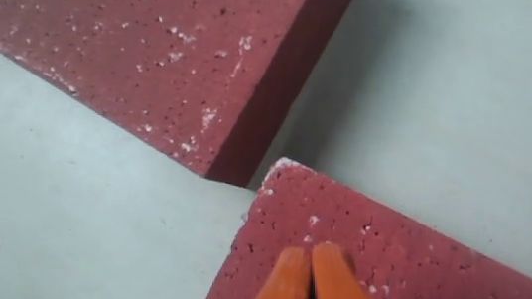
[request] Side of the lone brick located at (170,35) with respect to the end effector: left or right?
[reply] To reach the lone brick located at (170,35), the hand has to go left.
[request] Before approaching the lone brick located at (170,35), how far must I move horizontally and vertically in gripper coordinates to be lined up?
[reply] To center the lone brick located at (170,35) on the tool axis, the gripper moves 2.3 inches left and 1.9 inches up.
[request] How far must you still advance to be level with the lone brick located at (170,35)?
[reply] The forward offset of the lone brick located at (170,35) from the gripper's fingertips along the tool axis is 4.0 inches.
